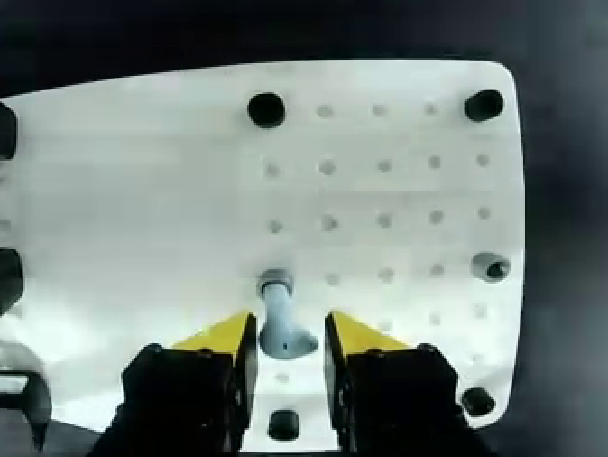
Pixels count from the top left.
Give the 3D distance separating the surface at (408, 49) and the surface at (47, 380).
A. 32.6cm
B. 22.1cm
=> B.
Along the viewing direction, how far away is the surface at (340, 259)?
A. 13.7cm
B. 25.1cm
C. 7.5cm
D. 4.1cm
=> A.
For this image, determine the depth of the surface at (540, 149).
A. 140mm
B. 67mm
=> A.
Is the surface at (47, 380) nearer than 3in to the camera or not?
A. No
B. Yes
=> A.
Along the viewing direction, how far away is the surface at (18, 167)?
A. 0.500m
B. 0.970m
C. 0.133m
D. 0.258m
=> C.
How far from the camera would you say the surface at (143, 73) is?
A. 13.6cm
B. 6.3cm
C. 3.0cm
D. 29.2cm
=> A.
